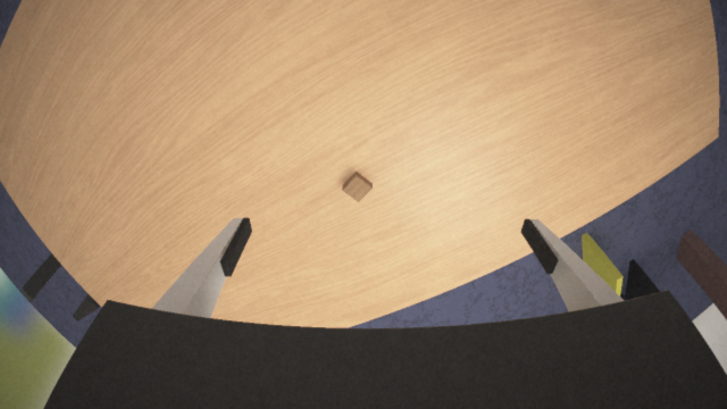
**Need to know if the block @ (x=357, y=186) is further from the camera than the spot at (x=452, y=322). Write 1 for yes and 0 for no.**
0

**Relative to the camera, is the spot at (x=471, y=2) farther off than the spot at (x=222, y=150)? Write 1 for yes and 0 for no.**
0

**Estimate the camera's range to the spot at (x=59, y=140). In meters, please. No need to be exact. Reply in plain English.**
Around 0.37 meters.

